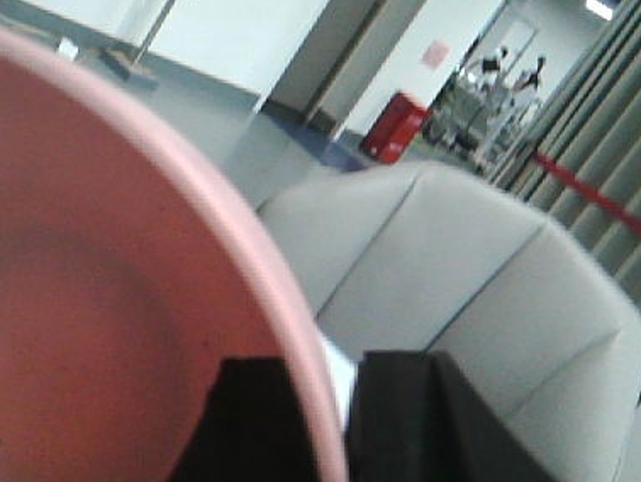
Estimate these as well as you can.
Seen from the camera, the spot at (412, 189) lies at a depth of 1.012 m.
In the depth comparison of the spot at (26, 119) and the spot at (379, 426), the closer one is the spot at (379, 426).
The real-world distance between the spot at (0, 469) and the spot at (412, 189) is approximately 0.870 m.
